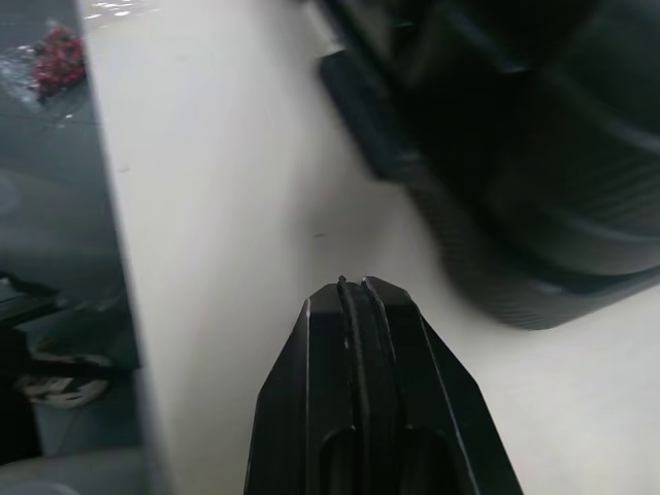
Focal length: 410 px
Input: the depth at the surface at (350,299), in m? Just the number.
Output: 0.075
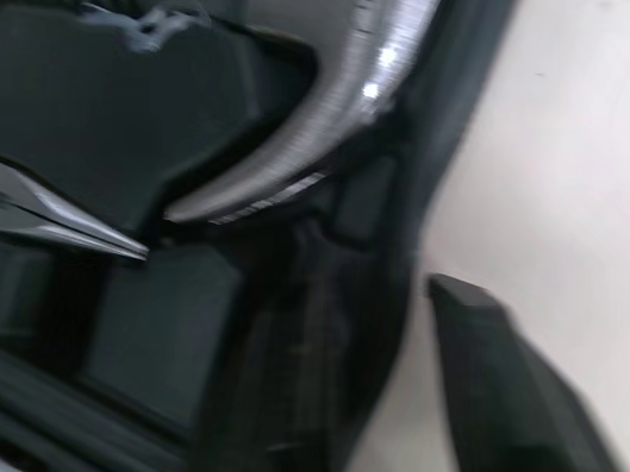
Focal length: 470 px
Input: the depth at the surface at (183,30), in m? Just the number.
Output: 0.097
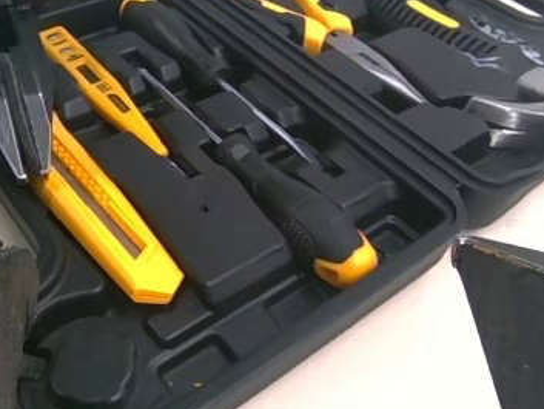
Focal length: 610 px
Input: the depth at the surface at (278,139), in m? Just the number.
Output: 0.274
